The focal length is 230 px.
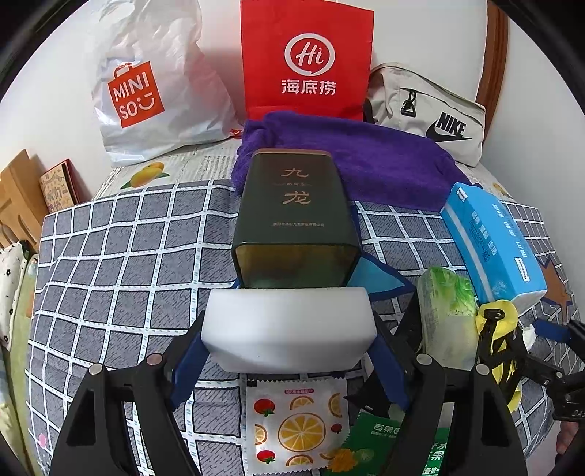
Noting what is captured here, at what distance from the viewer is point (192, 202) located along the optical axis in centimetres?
22.0

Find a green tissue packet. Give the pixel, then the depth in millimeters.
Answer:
(445, 311), 121 millimeters

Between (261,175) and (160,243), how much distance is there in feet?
0.389

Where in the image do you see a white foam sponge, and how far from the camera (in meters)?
(288, 329), 0.092 meters

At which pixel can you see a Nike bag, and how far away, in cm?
(431, 117), 32.2 cm

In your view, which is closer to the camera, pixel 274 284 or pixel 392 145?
pixel 274 284

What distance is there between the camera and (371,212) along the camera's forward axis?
9.17 inches

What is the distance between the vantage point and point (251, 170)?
0.575 feet

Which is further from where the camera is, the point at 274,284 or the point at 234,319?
the point at 274,284

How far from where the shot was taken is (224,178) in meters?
0.274

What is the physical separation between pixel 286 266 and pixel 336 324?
0.061 metres

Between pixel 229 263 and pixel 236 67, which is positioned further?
pixel 236 67

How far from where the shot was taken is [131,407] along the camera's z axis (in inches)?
4.04

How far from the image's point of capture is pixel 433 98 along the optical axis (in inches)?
12.05

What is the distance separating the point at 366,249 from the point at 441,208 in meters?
0.142

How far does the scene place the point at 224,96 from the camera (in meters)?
0.305

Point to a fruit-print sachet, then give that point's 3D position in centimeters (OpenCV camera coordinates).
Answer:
[296,424], at (0.4, 10.1, 10.5)

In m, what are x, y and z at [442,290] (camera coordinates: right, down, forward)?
(0.110, 0.026, 0.132)

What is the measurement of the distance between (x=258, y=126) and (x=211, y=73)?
0.442 feet

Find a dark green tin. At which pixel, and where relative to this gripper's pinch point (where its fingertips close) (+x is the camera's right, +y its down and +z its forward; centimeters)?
[294, 219], offset (0.4, -5.6, 0.6)

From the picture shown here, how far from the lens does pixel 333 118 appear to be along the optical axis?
0.349 metres

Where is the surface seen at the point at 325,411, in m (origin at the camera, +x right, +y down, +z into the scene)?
(0.022, 0.096, 0.112)

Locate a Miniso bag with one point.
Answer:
[146,84]
